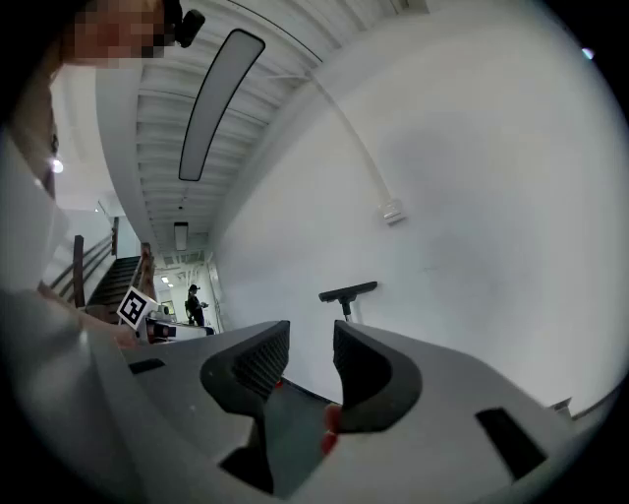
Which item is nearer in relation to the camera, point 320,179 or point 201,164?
point 320,179

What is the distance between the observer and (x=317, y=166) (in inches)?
32.42

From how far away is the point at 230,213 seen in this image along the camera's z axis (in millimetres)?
1835

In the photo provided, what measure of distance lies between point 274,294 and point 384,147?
129.6cm

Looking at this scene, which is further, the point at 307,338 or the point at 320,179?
the point at 307,338

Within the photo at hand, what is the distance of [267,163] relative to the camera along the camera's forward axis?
116.6 centimetres

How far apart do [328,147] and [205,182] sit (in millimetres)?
1768

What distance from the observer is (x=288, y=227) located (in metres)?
1.043

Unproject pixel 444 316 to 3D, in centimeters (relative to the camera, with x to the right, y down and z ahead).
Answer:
(53.5, 27.4, 46.7)

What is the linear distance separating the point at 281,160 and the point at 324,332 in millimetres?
1286

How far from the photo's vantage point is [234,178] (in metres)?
1.710

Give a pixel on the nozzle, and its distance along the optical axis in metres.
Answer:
[348, 291], 0.602 metres

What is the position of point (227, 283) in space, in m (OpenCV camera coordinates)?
(-1.452, 0.546, 2.226)

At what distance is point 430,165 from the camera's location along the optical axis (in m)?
0.454

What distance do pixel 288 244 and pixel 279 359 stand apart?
98.9 cm

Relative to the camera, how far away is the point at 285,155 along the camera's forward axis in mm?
1005

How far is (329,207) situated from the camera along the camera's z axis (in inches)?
31.52

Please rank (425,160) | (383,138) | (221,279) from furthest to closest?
(221,279)
(383,138)
(425,160)
